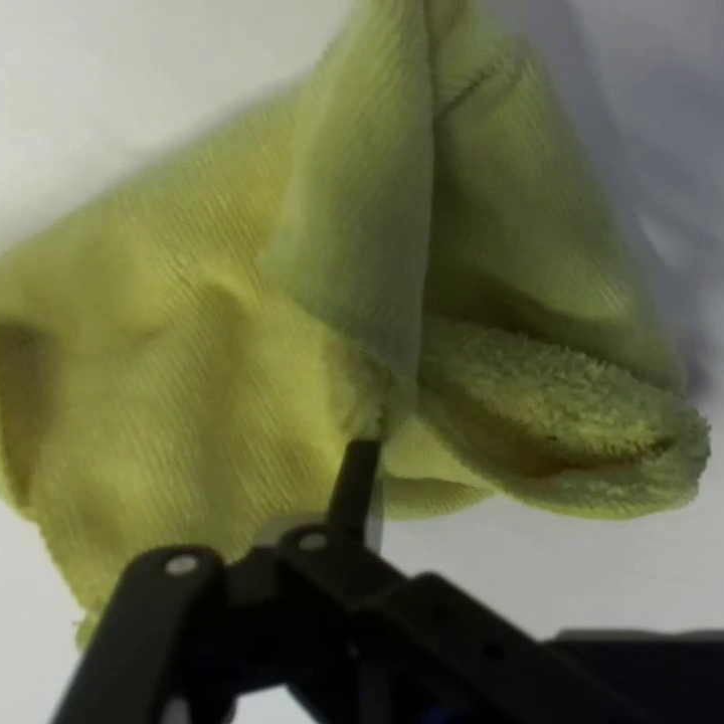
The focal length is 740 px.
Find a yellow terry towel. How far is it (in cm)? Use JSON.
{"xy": [347, 280], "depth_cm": 15.5}
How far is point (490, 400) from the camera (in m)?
0.184
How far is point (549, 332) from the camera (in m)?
0.196
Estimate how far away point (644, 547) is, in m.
0.259
